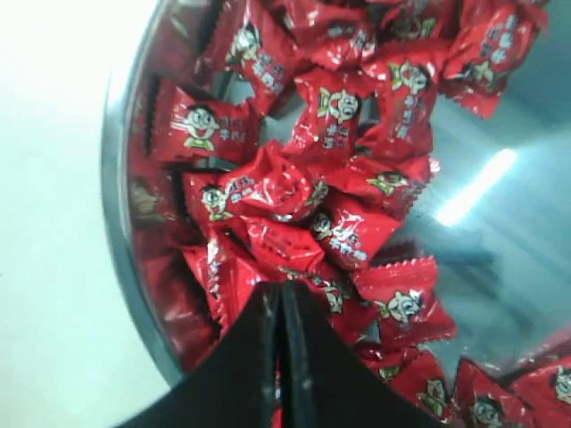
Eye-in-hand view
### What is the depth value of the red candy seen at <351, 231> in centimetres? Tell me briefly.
The camera is separated from the red candy seen at <351, 231> by 15.4 cm.

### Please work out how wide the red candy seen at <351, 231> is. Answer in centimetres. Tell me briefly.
The span of the red candy seen at <351, 231> from edge to edge is 2.4 cm.

